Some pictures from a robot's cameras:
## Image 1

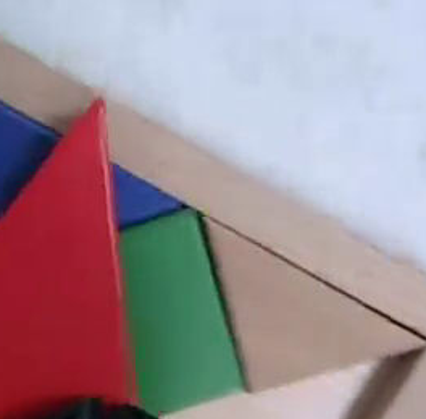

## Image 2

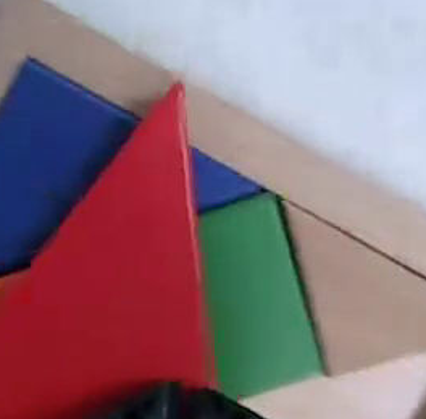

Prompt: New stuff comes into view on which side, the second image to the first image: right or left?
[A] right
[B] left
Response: A

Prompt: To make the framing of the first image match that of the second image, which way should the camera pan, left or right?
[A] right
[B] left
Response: B

